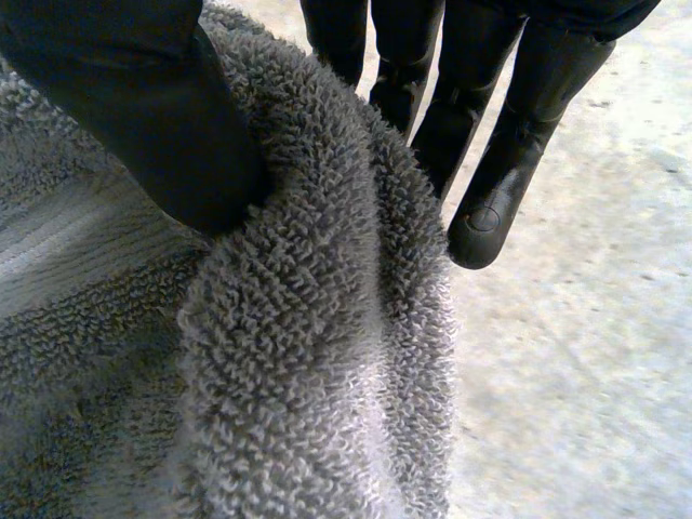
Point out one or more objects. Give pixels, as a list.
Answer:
- towel (304,358)

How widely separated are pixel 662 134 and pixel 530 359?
357 millimetres

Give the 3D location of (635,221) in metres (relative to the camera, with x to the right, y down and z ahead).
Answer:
(0.403, -0.048, 0.581)

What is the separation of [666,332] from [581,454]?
20.6 cm

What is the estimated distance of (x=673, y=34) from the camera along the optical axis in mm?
568

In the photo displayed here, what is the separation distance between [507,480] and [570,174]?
460 mm

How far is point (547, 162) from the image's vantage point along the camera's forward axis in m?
0.619

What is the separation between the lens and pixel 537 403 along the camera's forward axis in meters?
0.619

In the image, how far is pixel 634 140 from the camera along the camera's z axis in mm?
582

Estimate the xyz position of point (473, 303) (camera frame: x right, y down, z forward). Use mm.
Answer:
(200, 72, 652)

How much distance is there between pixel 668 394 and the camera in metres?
0.565

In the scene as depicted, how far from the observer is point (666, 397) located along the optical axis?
0.566 meters

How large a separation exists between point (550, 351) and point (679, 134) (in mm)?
340

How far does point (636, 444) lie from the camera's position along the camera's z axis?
57.7 centimetres

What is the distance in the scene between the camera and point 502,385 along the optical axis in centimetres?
63.6
